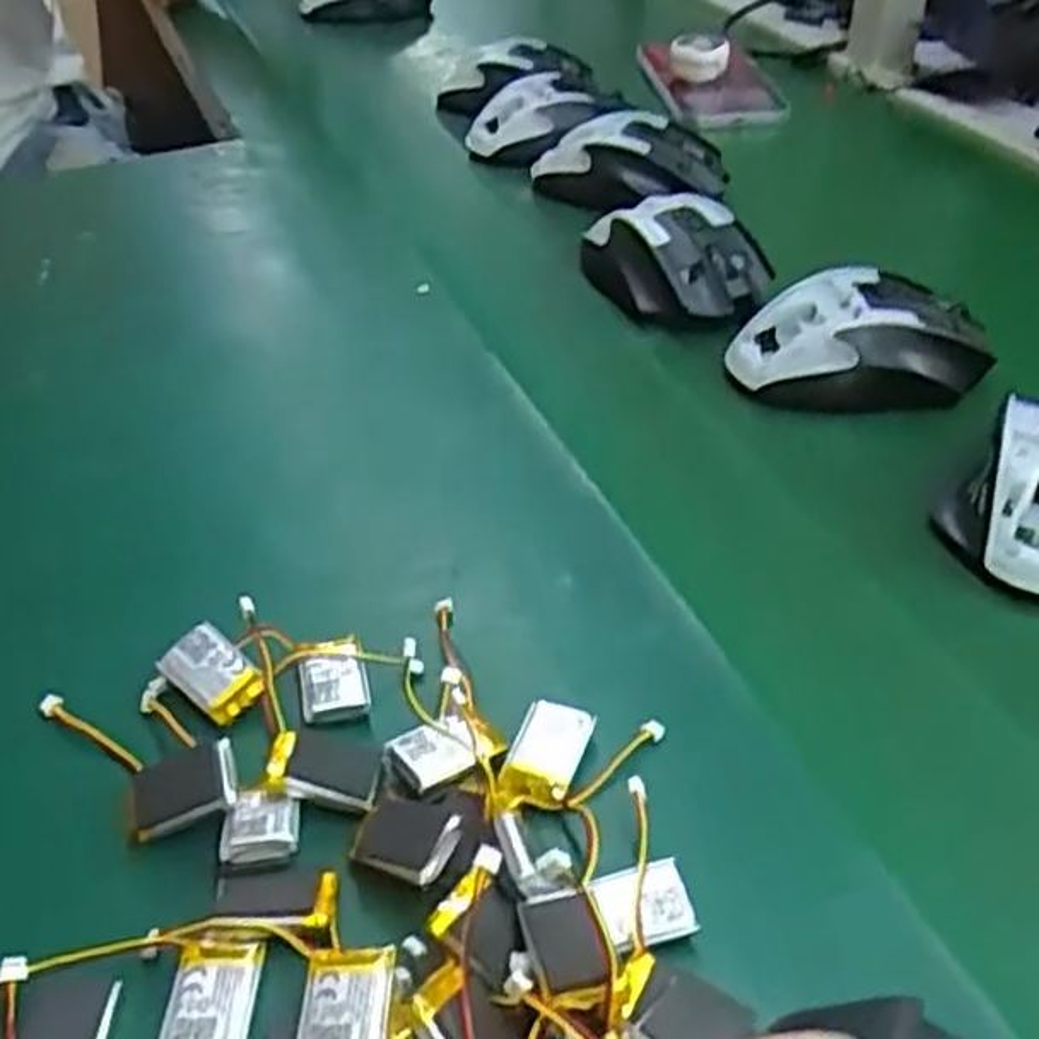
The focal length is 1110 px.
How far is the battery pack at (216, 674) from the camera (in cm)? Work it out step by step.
Opposite edges: (176, 641), (251, 706)
True size ≈ 3.1 cm
Size in the image = √((251 - 176)² + (706 - 641)²) = 99 px
Distance = focal length · true size / size in the image = 1110 · 3.1 / 99 = 34.8 cm
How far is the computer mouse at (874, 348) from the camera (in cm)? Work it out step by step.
Opposite edges: (722, 359), (995, 359)
True size ≈ 12.2 cm
Size in the image = 995 - 722 = 273 px
Distance = focal length · true size / size in the image = 1110 · 12.2 / 273 = 49.6 cm
